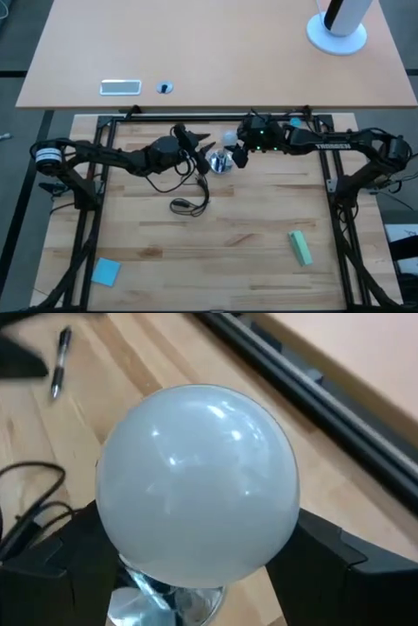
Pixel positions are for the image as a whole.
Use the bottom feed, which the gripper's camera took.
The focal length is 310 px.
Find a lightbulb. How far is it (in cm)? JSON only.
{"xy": [197, 483], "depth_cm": 7.0}
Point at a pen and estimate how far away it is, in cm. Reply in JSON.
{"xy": [58, 376], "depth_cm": 37.3}
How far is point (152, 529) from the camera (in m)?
0.072
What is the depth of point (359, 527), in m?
0.243
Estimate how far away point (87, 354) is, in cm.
40.7
